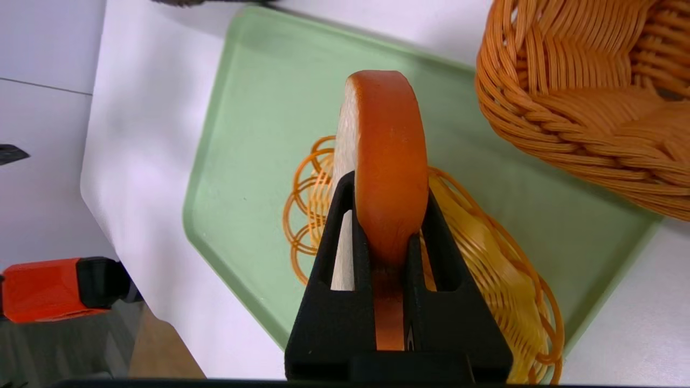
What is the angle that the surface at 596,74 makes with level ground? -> 69 deg
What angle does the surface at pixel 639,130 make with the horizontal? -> 66 deg
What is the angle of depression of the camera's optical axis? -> 52 deg
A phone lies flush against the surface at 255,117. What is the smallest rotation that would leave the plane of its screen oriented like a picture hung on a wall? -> 90 deg
